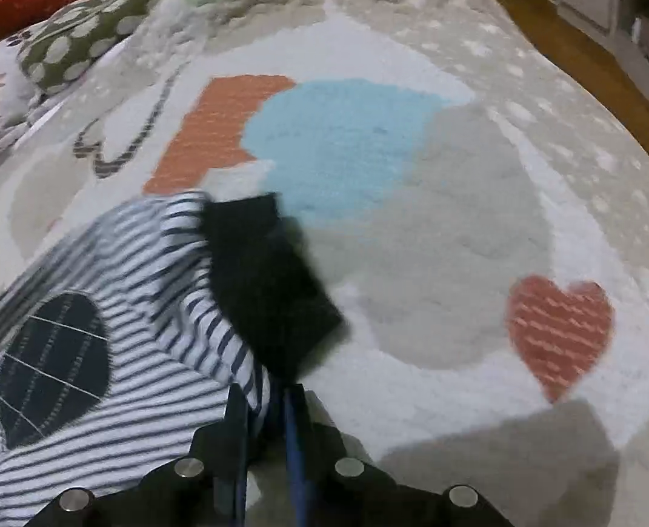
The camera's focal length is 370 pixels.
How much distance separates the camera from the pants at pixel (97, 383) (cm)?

13.5 cm

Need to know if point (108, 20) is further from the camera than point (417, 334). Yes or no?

yes

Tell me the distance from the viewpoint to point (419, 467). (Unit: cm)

10.2 cm

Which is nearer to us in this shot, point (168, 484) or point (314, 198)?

point (168, 484)

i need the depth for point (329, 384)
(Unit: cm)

12.1 cm

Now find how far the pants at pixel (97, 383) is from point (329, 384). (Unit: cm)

10.3 cm

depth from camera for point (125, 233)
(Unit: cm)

15.3 cm

